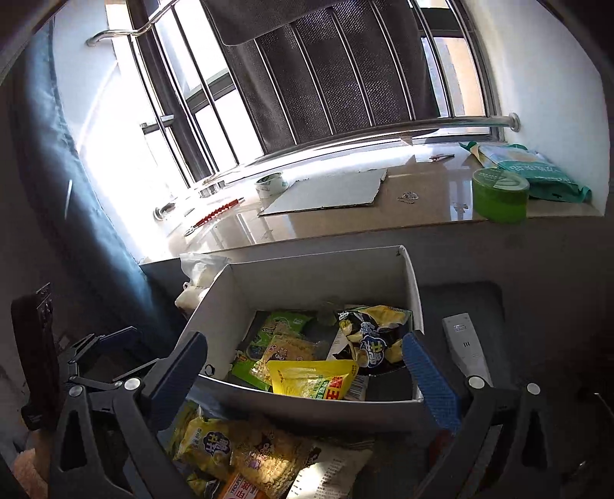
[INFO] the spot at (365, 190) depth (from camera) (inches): 17.8
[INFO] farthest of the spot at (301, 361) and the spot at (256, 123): spot at (256, 123)
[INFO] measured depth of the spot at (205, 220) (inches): 26.8
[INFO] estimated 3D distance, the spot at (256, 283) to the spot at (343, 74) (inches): 24.9
